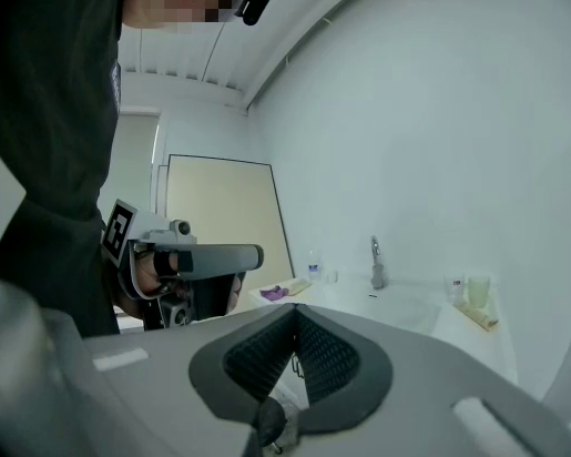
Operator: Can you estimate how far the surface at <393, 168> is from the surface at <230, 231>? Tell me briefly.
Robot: roughly 1.12 meters
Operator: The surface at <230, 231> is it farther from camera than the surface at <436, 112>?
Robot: Yes.
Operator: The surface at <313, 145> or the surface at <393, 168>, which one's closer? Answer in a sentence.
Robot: The nearer one is the surface at <393, 168>.
